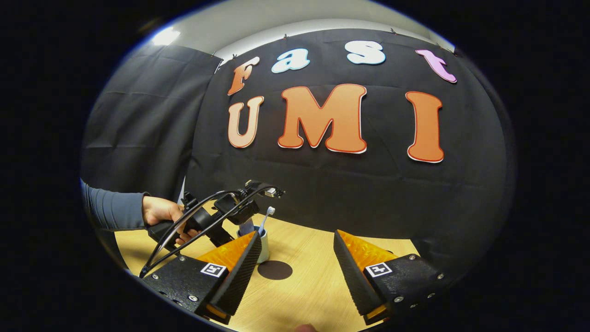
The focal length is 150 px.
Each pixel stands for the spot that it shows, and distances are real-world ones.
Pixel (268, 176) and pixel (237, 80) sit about 77.6 cm from each other.
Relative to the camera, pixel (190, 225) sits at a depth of 22.8 cm.
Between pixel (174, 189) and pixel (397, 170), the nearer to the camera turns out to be pixel (397, 170).
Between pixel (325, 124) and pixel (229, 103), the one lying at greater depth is pixel (229, 103).
